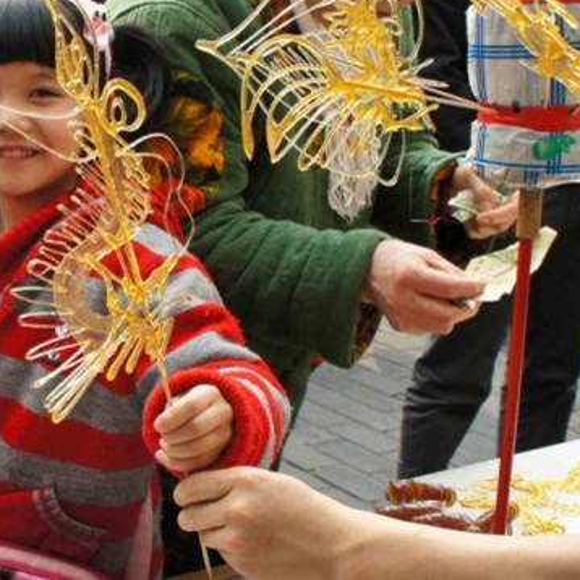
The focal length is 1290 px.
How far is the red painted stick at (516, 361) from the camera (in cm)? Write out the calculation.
Opposite edges: (531, 189), (503, 533)
Physical size ≈ 35.3 cm
Size in pixels = √((531 - 503)² + (533 - 189)²) = 345 px
Depth = focal length × physical size / size in pixels = 1290 × 35.3 / 345 = 132.0 cm
